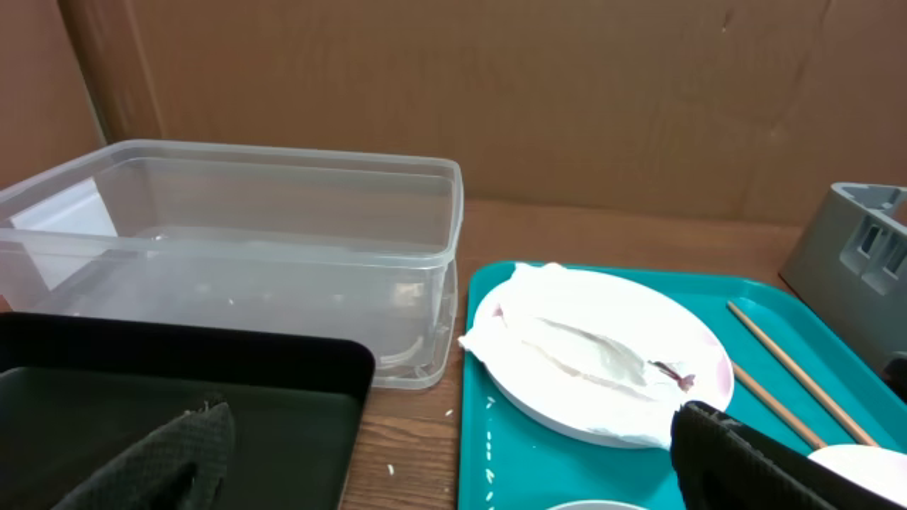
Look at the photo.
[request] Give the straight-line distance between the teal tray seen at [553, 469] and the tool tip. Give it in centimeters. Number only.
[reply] 20.8
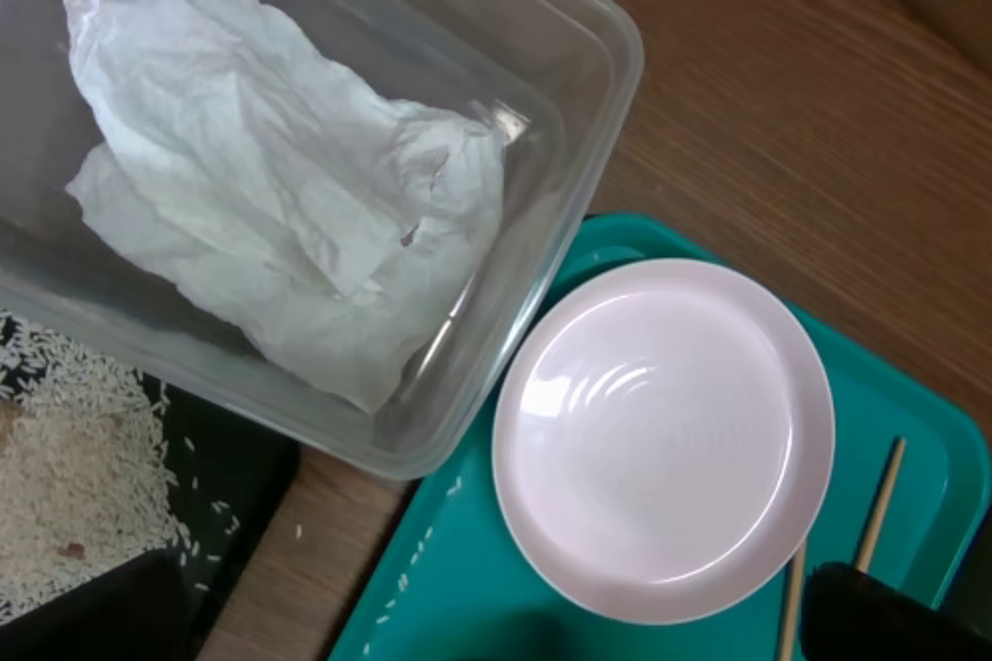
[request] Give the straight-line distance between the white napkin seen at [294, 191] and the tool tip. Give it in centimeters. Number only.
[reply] 19.9
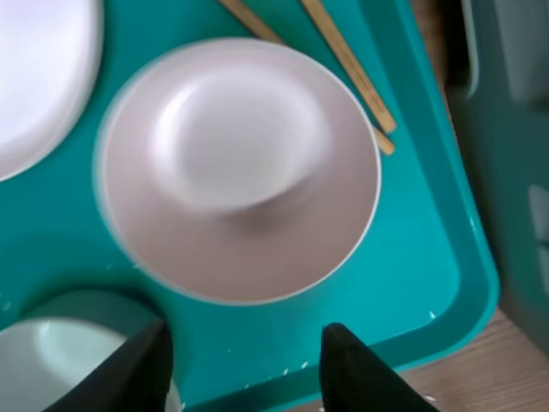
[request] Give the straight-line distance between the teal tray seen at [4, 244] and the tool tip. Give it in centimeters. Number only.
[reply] 21.1
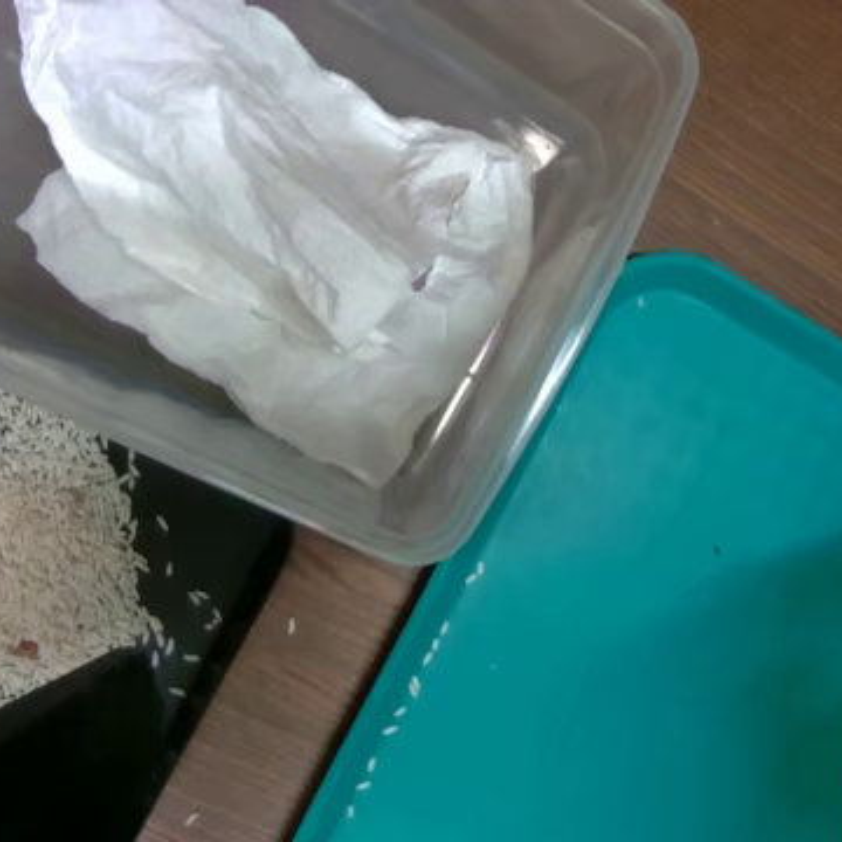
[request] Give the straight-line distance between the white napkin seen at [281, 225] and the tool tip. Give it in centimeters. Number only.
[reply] 20.0
